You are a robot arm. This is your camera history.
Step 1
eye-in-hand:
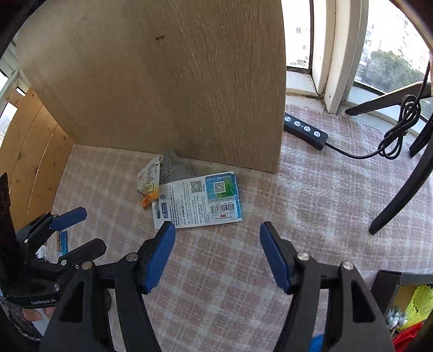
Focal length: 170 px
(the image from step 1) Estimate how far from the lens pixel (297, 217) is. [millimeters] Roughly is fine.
155

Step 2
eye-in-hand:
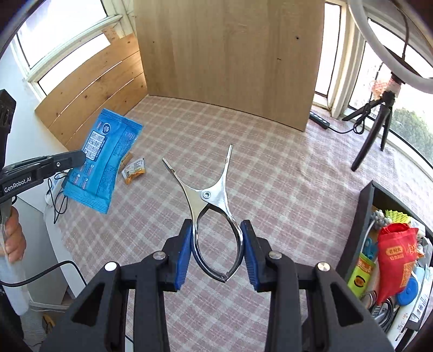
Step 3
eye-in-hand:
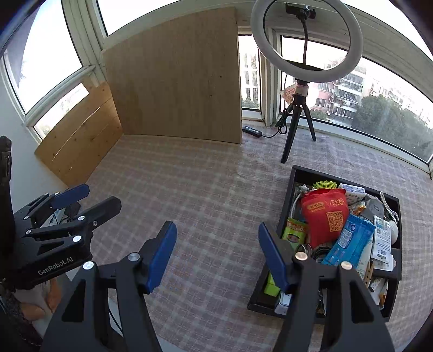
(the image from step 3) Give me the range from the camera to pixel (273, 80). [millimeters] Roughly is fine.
395

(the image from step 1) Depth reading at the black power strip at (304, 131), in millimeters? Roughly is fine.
169

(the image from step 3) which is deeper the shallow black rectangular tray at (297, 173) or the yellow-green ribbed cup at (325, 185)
shallow black rectangular tray

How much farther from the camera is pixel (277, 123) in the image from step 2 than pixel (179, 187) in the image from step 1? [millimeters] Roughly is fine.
168

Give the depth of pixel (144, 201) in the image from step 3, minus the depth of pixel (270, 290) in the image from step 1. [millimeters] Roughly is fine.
292

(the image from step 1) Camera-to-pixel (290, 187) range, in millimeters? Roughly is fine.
167

